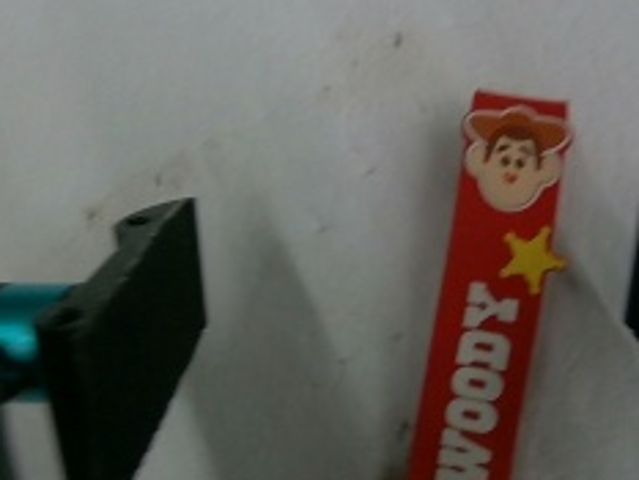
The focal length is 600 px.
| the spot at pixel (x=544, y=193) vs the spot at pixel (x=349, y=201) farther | spot at pixel (x=349, y=201) |
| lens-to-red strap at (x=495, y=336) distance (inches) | 3.8 |
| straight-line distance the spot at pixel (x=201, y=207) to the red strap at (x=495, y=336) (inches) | 2.4 |
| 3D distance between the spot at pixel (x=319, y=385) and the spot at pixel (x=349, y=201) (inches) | 1.4 |
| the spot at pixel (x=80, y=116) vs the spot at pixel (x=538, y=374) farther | spot at pixel (x=80, y=116) |
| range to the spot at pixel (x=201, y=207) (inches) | 4.7 |
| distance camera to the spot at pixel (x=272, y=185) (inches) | 4.7 |
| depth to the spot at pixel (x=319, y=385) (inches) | 4.3 |
